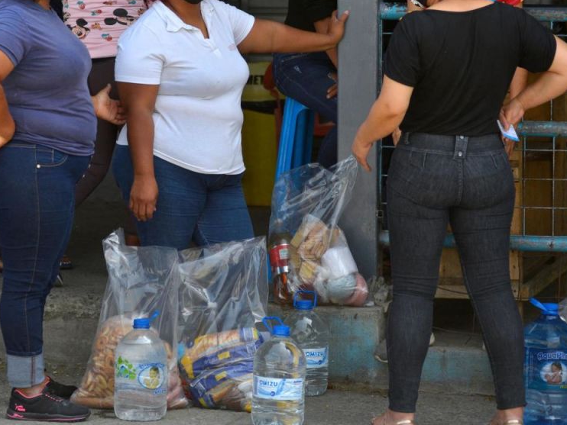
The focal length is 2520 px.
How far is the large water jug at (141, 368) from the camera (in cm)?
901.6
